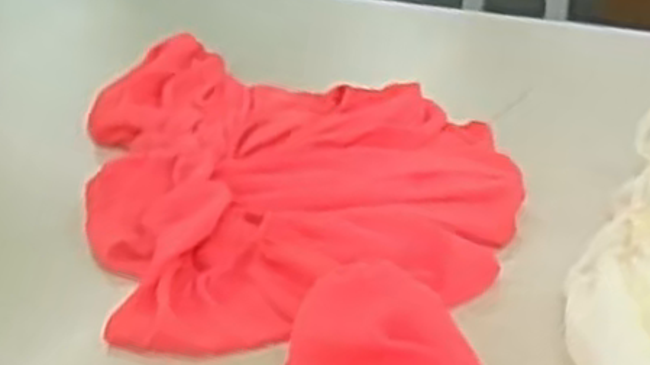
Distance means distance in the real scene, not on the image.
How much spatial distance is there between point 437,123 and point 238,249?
24.2 cm

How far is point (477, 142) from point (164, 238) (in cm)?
28.4

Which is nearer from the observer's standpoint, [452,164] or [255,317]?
[255,317]

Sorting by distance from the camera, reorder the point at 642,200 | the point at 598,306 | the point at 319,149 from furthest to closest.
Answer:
the point at 319,149 > the point at 642,200 > the point at 598,306

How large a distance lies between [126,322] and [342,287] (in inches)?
6.19

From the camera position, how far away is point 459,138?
2.976 feet

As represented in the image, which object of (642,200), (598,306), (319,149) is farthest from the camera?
(319,149)

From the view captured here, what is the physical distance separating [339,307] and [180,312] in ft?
0.410

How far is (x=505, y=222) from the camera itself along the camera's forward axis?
82.1cm

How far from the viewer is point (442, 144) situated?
891 mm

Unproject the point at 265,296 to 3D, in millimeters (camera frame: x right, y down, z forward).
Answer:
(-42, 81, 749)

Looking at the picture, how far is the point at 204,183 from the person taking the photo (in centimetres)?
84.8

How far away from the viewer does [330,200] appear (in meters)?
0.801

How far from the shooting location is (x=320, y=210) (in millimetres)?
785

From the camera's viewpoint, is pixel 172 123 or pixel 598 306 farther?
pixel 172 123

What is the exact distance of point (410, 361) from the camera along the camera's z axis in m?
0.659

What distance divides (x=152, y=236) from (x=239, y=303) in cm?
11.2

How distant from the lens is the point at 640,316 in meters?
0.688

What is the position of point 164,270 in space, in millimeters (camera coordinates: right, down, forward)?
(-118, 64, 773)

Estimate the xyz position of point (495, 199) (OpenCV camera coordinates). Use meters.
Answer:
(0.135, 0.013, 0.832)

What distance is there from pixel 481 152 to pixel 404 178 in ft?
0.310

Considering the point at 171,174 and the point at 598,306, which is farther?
the point at 171,174

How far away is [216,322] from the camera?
0.732 metres
